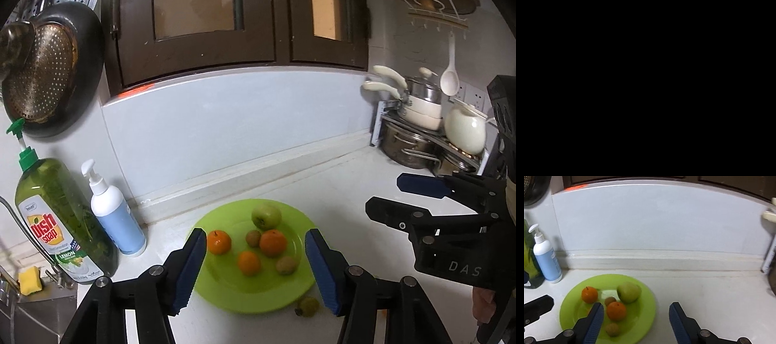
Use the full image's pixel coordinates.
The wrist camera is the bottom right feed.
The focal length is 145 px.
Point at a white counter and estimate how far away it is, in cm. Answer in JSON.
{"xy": [716, 304], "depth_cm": 31.9}
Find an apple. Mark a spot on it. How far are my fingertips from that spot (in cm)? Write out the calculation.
Where the fingertips would meet: pixel (637, 306), depth ≈ 12.9 cm
Apple: pixel (629, 292), depth ≈ 31.2 cm
Ahead = object depth - fingertip depth = 31.2 - 12.9 = 18.3 cm
Right of the fingertips ≈ -1.6 cm
Down from the fingertips ≈ 2.0 cm
Distance = √(ahead² + right² + down²) = √(18.3² + (-1.6)² + 2.0²) = 18.5 cm
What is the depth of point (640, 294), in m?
0.34
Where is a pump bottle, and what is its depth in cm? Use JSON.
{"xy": [547, 260], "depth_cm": 34.5}
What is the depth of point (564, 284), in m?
0.39
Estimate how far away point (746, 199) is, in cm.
28.7
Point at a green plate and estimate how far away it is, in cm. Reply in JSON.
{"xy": [644, 330], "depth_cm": 26.1}
